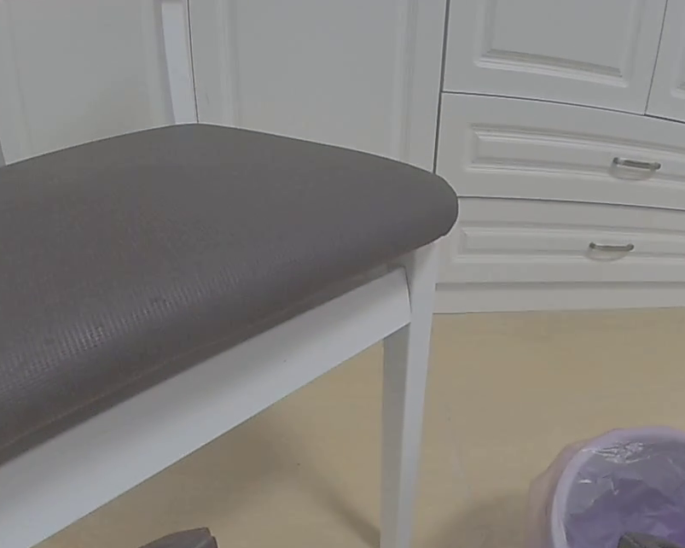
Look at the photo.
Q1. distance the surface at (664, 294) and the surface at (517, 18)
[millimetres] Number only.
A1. 726

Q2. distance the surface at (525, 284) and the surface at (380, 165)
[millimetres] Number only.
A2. 708

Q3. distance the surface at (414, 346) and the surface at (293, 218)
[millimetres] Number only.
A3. 145

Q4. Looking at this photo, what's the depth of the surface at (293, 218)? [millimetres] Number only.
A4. 200

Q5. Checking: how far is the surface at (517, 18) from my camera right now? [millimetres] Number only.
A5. 635

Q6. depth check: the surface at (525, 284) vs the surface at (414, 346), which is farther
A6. surface at (525, 284)

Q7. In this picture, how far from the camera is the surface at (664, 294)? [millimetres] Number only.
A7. 891

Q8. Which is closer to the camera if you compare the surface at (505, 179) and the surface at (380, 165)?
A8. surface at (380, 165)

